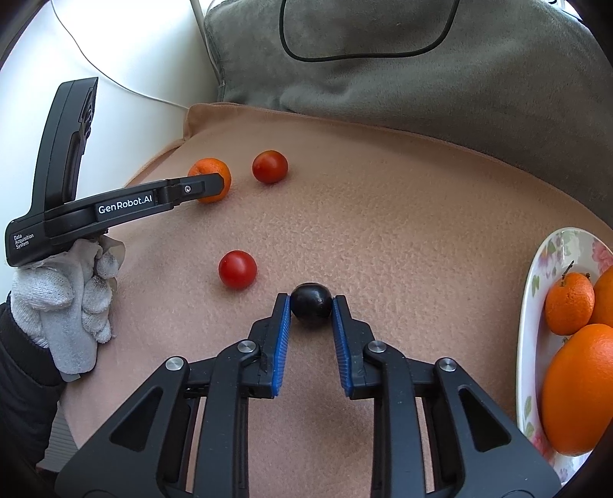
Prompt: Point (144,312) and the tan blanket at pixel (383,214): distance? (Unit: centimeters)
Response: about 19.6 cm

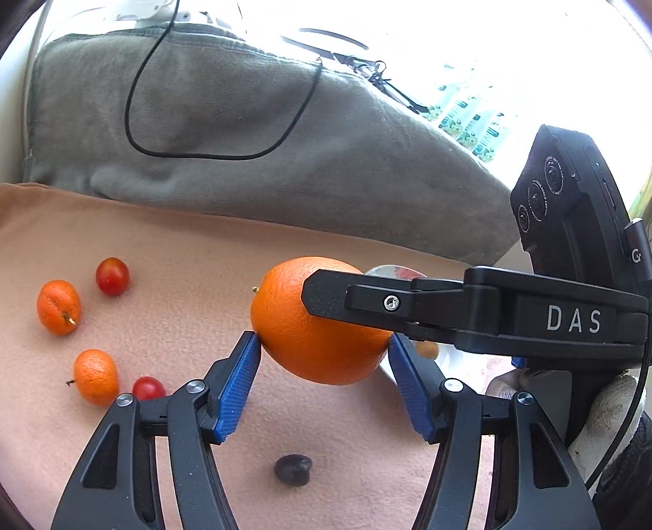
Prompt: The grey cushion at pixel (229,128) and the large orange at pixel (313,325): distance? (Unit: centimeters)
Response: about 19.4 cm

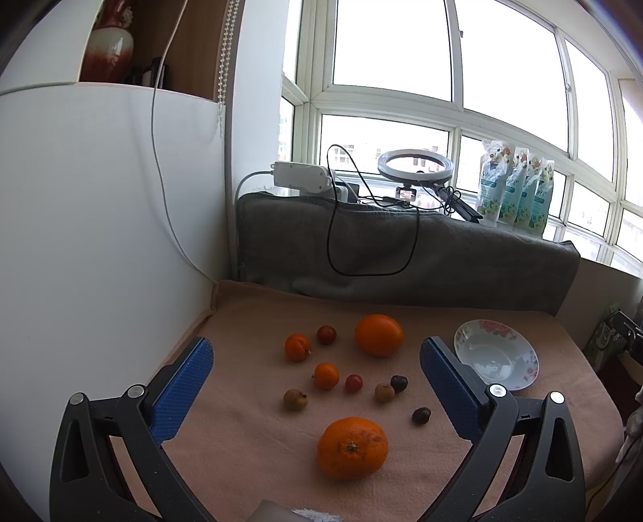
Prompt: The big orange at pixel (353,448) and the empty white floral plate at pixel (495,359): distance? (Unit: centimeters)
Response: about 31.5 cm

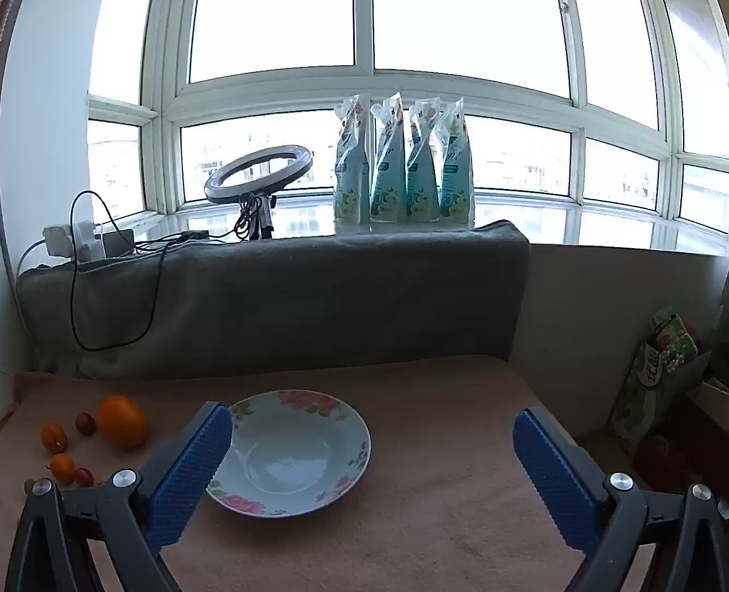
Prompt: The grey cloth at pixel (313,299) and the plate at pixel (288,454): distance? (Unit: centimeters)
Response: about 18.4 cm

